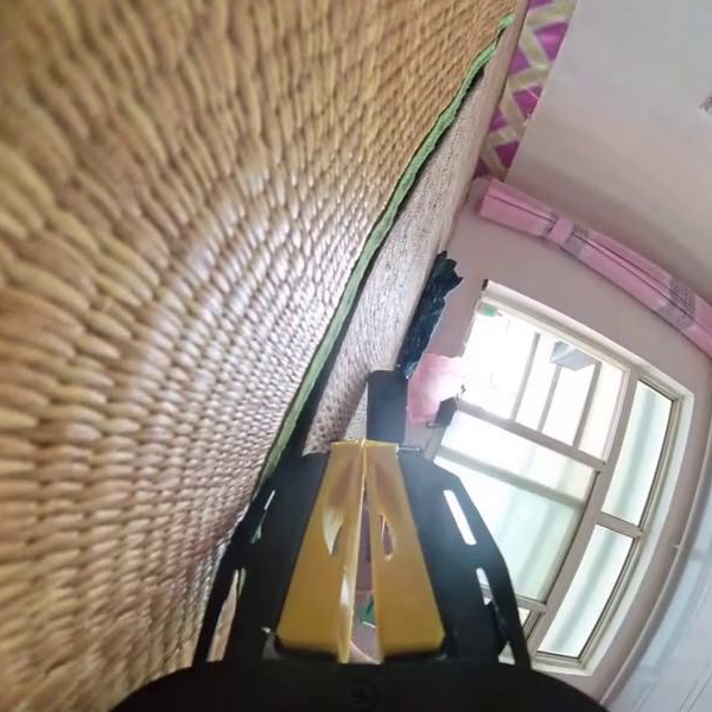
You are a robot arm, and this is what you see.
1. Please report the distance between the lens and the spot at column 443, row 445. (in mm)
about 2000 mm
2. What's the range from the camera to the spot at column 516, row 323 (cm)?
about 212.0 cm
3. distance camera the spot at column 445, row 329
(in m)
about 1.986 m
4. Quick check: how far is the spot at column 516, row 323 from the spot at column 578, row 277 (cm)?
about 56.6 cm
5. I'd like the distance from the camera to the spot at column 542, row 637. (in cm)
about 152.3 cm
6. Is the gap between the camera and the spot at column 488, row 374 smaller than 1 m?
no
